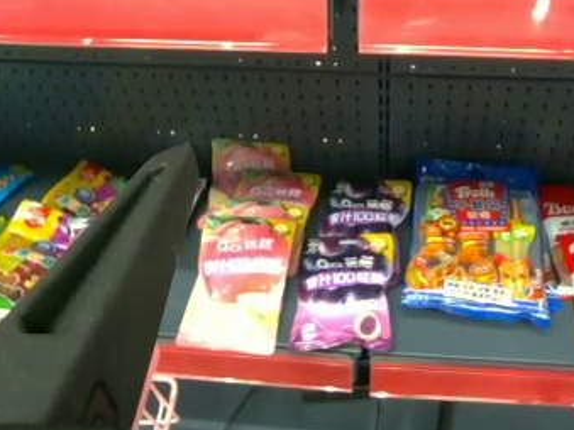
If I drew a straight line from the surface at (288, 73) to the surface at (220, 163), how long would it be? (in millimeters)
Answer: 181 millimeters
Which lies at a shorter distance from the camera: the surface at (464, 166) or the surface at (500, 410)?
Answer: the surface at (464, 166)
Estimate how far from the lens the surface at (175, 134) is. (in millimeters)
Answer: 791 millimeters
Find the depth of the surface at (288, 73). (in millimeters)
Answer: 683 millimeters
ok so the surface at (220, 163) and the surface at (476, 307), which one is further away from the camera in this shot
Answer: the surface at (220, 163)
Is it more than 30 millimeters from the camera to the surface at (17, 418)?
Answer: yes
